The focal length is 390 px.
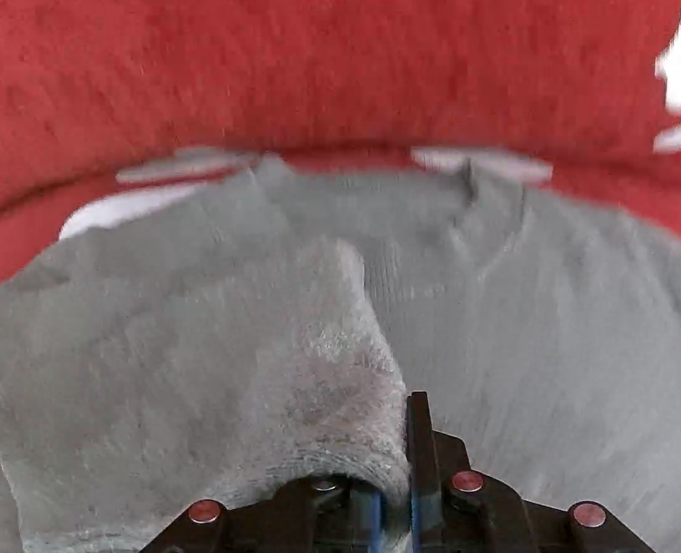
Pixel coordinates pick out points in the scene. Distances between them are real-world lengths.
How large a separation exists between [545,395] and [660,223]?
0.503 ft

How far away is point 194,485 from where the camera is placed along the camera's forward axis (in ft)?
0.326

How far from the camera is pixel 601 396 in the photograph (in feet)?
0.377

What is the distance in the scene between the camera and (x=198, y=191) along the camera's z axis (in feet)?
0.553

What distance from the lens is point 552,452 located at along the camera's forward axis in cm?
10.6

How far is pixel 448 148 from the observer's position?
0.631ft

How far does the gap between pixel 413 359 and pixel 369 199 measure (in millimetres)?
75

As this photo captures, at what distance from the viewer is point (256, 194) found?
166 millimetres

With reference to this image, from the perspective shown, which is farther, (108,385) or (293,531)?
(108,385)

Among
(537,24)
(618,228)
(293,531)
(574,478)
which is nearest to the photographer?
(293,531)

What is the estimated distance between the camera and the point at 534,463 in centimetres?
10.4

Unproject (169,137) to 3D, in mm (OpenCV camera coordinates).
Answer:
(-94, -74, 185)

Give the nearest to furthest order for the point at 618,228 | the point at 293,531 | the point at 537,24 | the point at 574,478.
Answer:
the point at 293,531 < the point at 574,478 < the point at 537,24 < the point at 618,228

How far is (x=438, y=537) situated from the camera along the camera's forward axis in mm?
59

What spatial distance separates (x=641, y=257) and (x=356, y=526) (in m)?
0.188

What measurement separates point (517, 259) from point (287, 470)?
0.124 m

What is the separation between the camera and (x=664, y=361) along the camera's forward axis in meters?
0.123

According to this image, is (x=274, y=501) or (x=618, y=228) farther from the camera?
(x=618, y=228)

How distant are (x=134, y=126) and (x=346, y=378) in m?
0.165

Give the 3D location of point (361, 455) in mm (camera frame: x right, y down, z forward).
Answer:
(4, 40, 82)

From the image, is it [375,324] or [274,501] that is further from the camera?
[375,324]

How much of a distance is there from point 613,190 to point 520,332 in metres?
0.133

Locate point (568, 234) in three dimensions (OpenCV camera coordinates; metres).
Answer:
(0.108, -0.022, 0.162)
